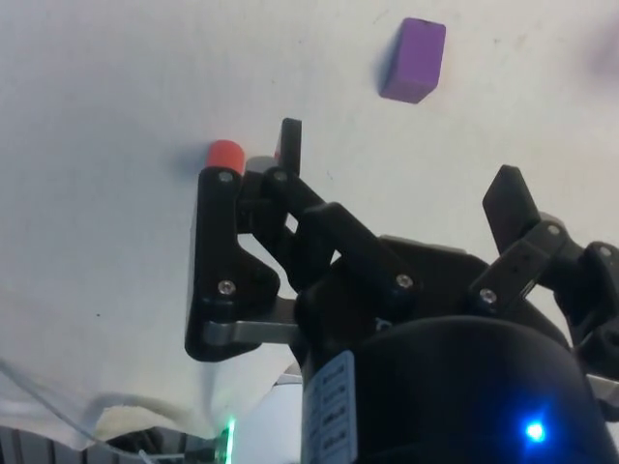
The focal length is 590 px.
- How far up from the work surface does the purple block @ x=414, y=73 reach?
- 30 mm
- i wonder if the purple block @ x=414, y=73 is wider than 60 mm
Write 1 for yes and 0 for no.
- 0
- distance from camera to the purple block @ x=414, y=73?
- 387 mm
